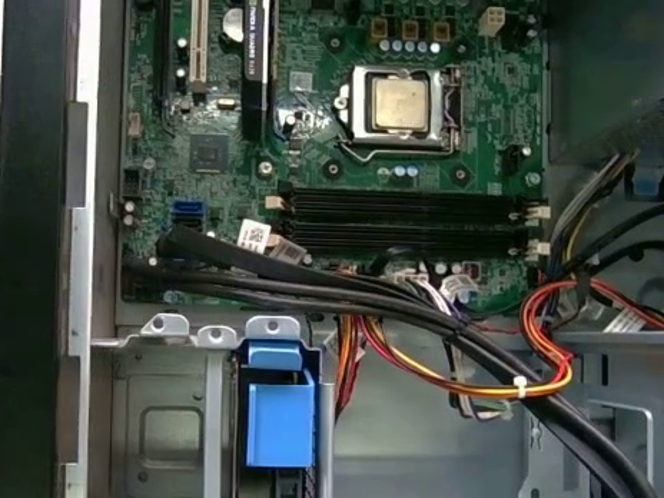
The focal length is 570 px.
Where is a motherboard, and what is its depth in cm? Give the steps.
Location: (322, 119)
Edges: (123, 134), (542, 141)
Span in the image = √((542 − 123)² + (141 − 134)²) = 419 px
Real span ≈ 24.6 cm
Depth = focal length × real span ÷ span in the image = 570 × 24.6 ÷ 419 = 33.5 cm
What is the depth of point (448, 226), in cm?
32.3
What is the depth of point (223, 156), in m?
0.323
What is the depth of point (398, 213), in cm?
32.0
